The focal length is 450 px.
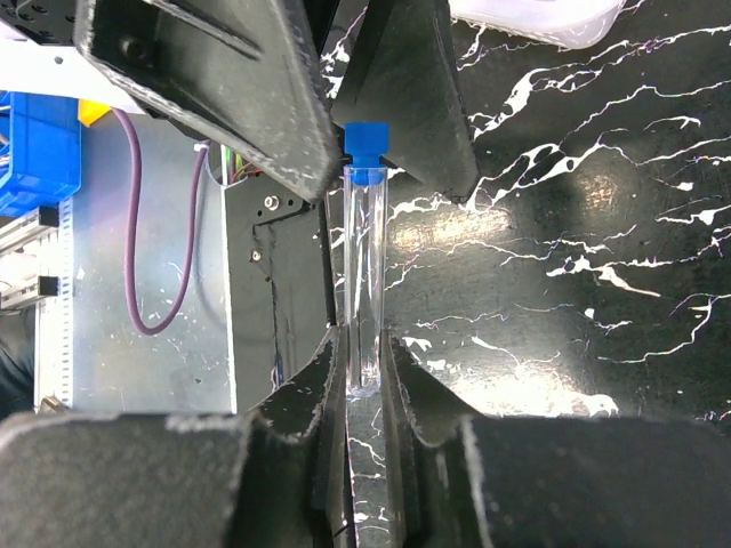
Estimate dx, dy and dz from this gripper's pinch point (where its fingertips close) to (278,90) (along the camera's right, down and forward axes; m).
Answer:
(-0.020, -0.064, -0.045)

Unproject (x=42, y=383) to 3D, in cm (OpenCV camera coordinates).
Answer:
(-49.3, 15.7, 66.6)

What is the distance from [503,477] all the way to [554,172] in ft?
0.991

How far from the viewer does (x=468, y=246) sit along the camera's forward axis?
32.7cm

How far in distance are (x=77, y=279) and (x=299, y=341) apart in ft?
1.417

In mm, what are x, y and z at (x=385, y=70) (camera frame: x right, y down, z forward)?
(6, -79, 169)

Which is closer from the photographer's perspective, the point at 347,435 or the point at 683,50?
the point at 683,50

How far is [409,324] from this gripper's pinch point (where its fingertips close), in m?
0.202

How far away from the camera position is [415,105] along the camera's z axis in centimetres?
16.3

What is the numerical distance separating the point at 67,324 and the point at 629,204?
71.1 centimetres

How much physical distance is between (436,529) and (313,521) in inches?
0.80

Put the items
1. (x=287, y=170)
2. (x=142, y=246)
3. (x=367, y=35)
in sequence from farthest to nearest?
(x=142, y=246)
(x=367, y=35)
(x=287, y=170)

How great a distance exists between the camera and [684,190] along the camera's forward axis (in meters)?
0.258

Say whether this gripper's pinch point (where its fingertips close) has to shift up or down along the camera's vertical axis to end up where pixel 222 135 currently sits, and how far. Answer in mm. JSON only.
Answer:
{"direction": "up", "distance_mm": 57}

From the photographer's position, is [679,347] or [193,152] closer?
[679,347]

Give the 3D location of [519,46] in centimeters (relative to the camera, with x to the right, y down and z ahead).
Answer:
(10.6, -16.6, 31.6)

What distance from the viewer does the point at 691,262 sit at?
0.253 m

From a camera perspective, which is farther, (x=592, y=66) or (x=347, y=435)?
(x=347, y=435)

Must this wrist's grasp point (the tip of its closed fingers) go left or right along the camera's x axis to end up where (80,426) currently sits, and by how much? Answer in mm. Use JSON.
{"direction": "left", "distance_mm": 21}

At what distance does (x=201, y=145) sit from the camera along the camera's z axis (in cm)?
49.0

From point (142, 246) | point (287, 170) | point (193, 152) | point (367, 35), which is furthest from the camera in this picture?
point (142, 246)

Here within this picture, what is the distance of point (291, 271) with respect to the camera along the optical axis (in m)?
0.414

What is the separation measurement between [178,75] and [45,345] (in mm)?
722

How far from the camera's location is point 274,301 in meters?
0.422

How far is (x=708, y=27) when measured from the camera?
10.13 inches

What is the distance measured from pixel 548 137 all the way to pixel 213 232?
0.342 metres

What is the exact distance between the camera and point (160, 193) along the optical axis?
0.538 m
